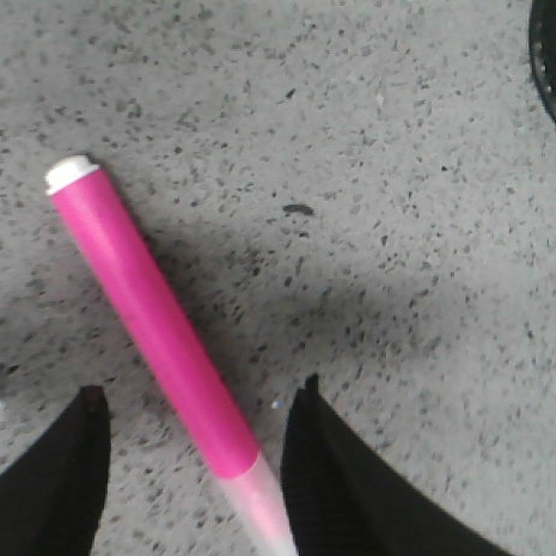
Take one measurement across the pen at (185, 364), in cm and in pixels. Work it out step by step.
Actual size ≈ 1.5 cm
Edge pixels: (157, 381), (206, 353)
Size in the image = √((206 − 157)² + (381 − 353)²) = 56 px
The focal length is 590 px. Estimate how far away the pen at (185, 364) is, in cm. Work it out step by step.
Depth = focal length × actual size / size in the image = 590 × 1.5 / 56 = 15.8 cm
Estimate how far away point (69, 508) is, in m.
0.081
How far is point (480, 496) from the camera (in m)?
0.195
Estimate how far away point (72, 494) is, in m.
0.082
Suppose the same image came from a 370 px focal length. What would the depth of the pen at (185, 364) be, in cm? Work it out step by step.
Depth = focal length × actual size / size in the image = 370 × 1.5 / 56 = 9.9 cm
